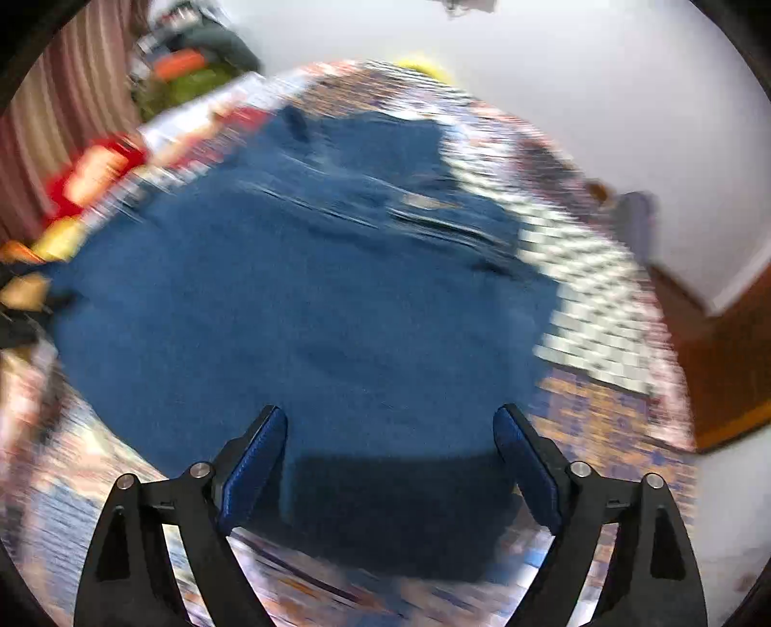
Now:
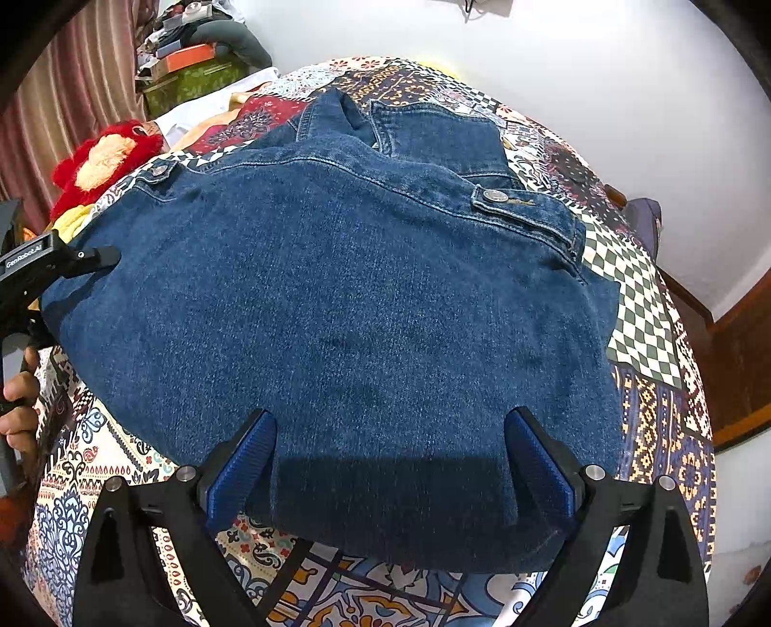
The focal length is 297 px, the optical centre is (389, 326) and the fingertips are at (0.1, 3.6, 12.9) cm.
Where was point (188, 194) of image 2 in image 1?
[164, 217]
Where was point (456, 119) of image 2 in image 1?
[399, 124]
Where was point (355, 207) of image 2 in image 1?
[282, 226]
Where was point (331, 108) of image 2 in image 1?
[279, 127]
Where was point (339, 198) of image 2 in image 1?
[268, 221]
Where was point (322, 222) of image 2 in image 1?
[266, 241]
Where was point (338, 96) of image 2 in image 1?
[288, 114]
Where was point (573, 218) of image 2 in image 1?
[511, 218]
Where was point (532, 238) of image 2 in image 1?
[457, 243]
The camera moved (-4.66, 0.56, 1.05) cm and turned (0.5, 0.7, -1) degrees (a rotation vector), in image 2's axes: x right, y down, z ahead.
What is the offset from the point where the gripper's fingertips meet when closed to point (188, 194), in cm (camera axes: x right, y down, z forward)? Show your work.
In image 1: (164, 217)
Lens distortion: too large to triangulate
Depth ≈ 15.8 cm
Right of the camera ≈ -14.2 cm
Down from the camera ≈ -9.3 cm
Offset = (right, down, depth) - fingertips = (-14.2, -9.3, 15.8) - (0.1, 3.6, 12.9) = (-14.3, -12.9, 2.9) cm
Would the fingertips close on that exact spot? no
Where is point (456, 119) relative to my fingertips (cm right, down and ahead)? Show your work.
In image 1: (399, 124)
Lens distortion: too large to triangulate
Depth ≈ 19.7 cm
Right of the camera ≈ 5.6 cm
Down from the camera ≈ -17.1 cm
Offset = (right, down, depth) - fingertips = (5.6, -17.1, 19.7) - (0.1, 3.6, 12.9) = (5.5, -20.7, 6.8) cm
Would the fingertips close on that exact spot? no
